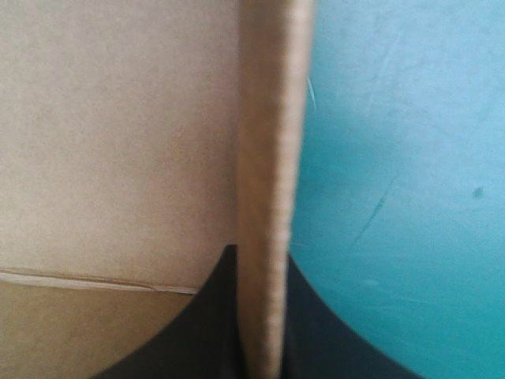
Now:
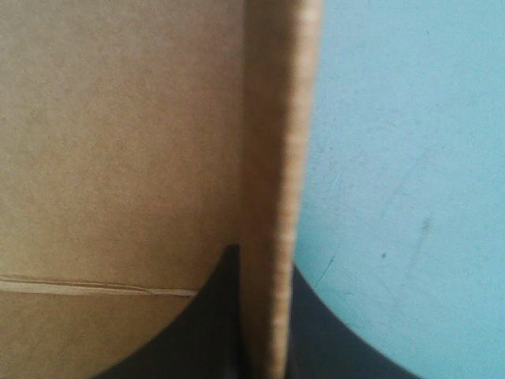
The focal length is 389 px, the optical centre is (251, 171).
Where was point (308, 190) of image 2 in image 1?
[332, 87]
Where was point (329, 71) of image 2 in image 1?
out of view
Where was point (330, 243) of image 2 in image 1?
[375, 182]
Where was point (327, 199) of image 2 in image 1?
[370, 101]
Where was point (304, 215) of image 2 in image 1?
[324, 137]
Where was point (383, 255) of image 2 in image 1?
[479, 196]
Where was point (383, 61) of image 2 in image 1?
out of view
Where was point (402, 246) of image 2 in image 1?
out of view
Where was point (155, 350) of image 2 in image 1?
on the gripper
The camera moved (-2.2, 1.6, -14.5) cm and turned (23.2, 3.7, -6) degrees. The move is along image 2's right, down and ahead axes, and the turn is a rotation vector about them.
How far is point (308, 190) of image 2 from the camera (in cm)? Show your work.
In image 1: (332, 87)
Lens distortion: small
Without the rotation = (332, 87) rotated by (-23.2, -3.7, 6) degrees = (306, 254)
Shift in y = 254 - 190 = 64 px
Pixels from centre = 254 - 171 = 83 px
Depth = (focal length * move down - pixels from centre * move ahead) / shift = (389 * 1.6 - 83 * (-14.5)) / 64 = (622.4 - (-1203.5)) / 64 = 1825.9 / 64 = 28.5 cm
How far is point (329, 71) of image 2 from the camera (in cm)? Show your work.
In image 1: out of view, so can't triangulate
Depth ~ 29.4 cm
